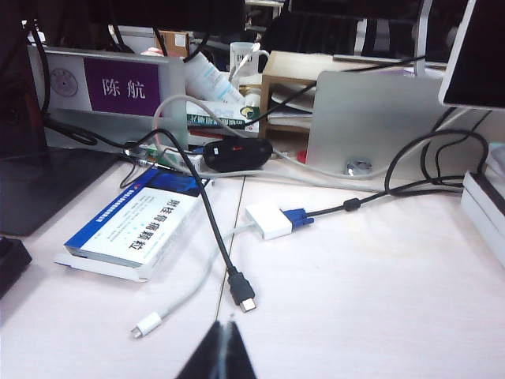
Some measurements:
Right or left: which way to slide the gripper toward the white adapter near (268, 222)? Answer in a sentence. -> The side of the gripper that the white adapter near (268, 222) is on is the right.
How far ahead, along the approach direction, is the white adapter near (268, 222) from the gripper fingers in millimeters? Answer in a sentence. -> The white adapter near (268, 222) lies ahead of the gripper tips, along the gripper axis, by 300 millimetres.
